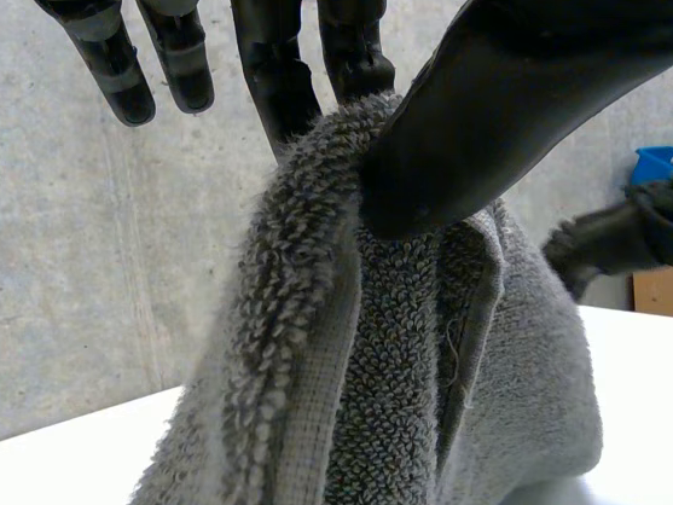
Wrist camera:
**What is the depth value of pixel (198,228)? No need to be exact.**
The range from the camera to pixel (198,228) is 0.69 m.

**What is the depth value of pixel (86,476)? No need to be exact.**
The range from the camera to pixel (86,476) is 0.47 m.

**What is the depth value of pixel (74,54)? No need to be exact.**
The range from the camera to pixel (74,54) is 0.60 m.

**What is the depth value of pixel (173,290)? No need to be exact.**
The range from the camera to pixel (173,290) is 0.67 m.

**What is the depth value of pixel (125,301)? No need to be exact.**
The range from the camera to pixel (125,301) is 0.64 m.

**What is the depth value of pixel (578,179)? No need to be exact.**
The range from the camera to pixel (578,179) is 1.13 m.

